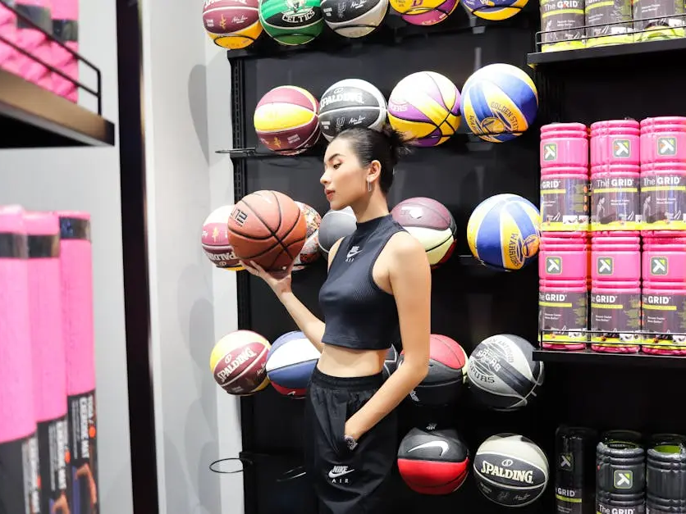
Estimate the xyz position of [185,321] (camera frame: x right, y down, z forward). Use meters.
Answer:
(-0.77, 0.32, 3.36)

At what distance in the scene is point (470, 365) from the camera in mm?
2822

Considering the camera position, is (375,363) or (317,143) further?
(317,143)

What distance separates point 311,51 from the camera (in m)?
3.45

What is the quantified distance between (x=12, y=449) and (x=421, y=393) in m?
2.33

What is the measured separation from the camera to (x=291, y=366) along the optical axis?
2.93 m

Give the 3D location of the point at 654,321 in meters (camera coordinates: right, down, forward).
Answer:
(1.10, 0.23, 2.44)

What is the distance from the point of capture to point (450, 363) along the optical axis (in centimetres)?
279

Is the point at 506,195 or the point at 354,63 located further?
the point at 354,63

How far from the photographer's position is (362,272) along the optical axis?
221 cm

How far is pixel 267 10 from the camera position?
3048mm

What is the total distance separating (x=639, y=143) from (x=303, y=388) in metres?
1.65

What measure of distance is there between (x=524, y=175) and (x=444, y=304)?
2.33 ft

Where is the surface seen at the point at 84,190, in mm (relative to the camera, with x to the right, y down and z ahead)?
(-1080, -277, 2861)

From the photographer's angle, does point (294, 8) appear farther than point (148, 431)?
Yes

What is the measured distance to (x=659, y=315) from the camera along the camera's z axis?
7.98 ft

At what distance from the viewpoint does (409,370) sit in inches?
83.9

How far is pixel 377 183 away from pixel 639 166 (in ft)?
3.16

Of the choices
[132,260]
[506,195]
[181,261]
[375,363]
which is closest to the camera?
[132,260]

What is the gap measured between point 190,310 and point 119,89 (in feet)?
8.87

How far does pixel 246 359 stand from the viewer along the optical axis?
305 cm

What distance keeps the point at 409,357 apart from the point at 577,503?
1158 mm

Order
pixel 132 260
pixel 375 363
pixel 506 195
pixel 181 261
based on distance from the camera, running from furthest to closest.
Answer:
pixel 181 261 > pixel 506 195 > pixel 375 363 > pixel 132 260
